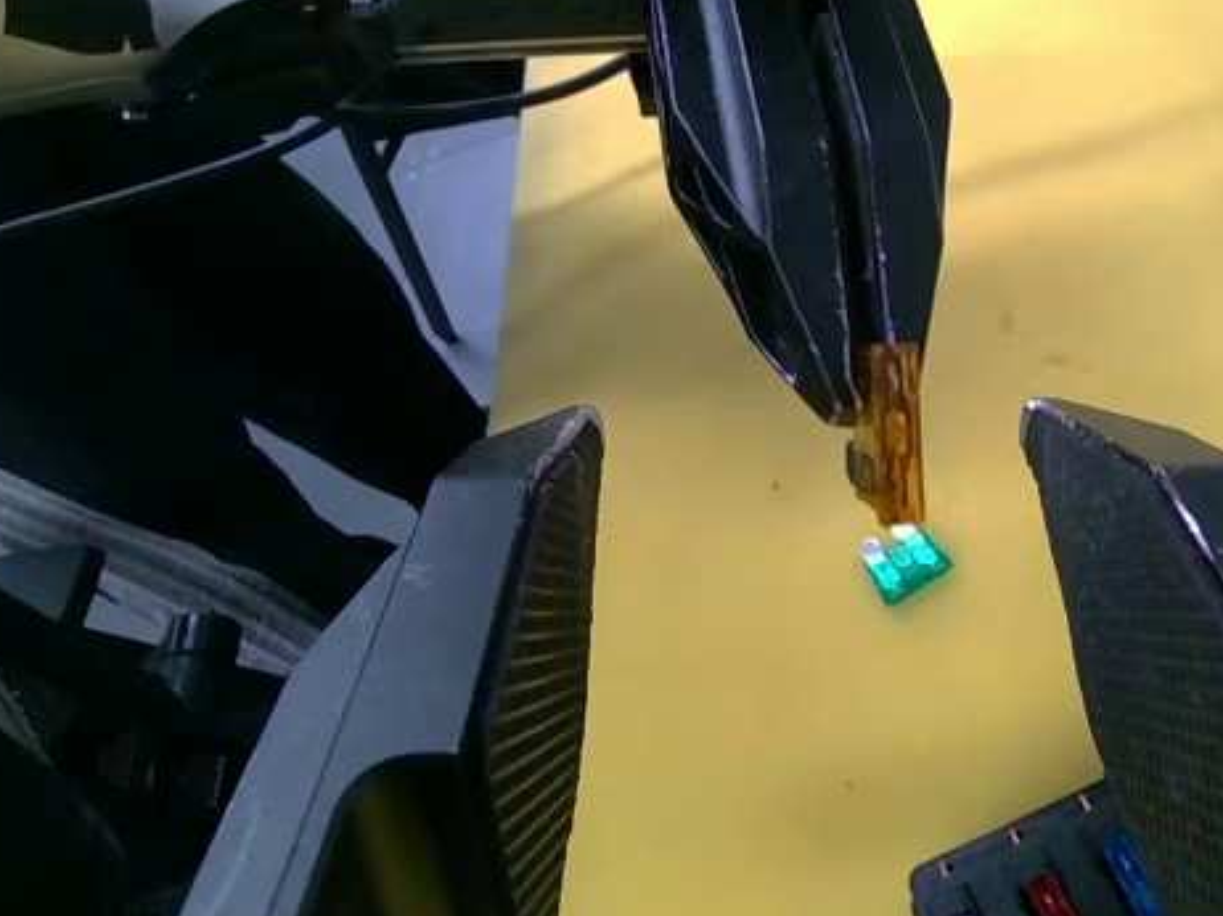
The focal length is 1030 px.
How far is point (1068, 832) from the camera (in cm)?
17.6
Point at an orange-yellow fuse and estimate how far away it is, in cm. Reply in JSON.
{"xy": [885, 456], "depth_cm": 10.7}
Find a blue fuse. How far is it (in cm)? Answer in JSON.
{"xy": [901, 565], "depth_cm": 23.7}
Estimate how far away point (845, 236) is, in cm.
11.7
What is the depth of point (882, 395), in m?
0.107
